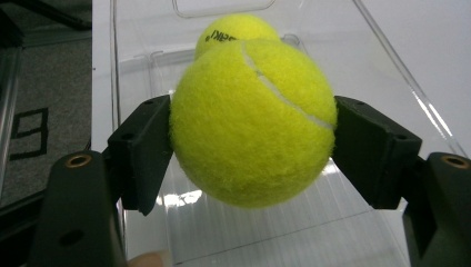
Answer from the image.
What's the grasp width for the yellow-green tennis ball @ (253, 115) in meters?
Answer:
0.065m
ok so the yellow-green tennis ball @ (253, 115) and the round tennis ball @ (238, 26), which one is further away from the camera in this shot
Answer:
the round tennis ball
